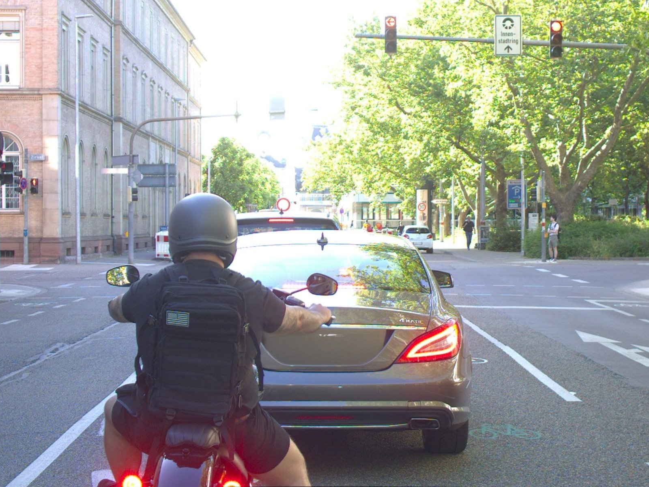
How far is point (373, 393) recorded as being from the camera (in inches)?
311

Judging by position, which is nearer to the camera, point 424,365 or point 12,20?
point 424,365

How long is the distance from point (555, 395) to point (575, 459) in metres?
3.26

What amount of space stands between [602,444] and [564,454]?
1.89ft

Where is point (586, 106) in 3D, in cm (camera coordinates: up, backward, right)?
(530, -5431, 1025)

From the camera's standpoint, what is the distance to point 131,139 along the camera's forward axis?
60.8 m

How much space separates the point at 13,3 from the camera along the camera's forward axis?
48.3m

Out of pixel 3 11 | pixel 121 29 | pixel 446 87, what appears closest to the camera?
pixel 3 11

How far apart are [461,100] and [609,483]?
6374 cm

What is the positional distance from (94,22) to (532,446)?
150ft

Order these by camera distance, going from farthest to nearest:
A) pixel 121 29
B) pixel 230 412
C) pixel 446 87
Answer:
1. pixel 446 87
2. pixel 121 29
3. pixel 230 412

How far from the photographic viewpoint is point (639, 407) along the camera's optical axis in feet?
37.6

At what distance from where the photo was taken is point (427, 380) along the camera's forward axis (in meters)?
7.93

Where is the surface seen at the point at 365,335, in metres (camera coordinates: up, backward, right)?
(-0.53, -8.02, 0.24)

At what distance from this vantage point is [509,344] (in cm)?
1709

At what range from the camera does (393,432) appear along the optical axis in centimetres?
799

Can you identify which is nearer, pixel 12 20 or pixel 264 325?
pixel 264 325

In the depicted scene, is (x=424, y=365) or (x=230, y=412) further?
(x=424, y=365)

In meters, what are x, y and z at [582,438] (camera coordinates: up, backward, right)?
(-1.37, -9.83, 1.83)

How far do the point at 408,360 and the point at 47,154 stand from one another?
41526 mm

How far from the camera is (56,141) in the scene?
48322 millimetres

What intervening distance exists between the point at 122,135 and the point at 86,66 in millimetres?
8964

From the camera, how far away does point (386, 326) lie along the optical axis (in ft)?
26.4
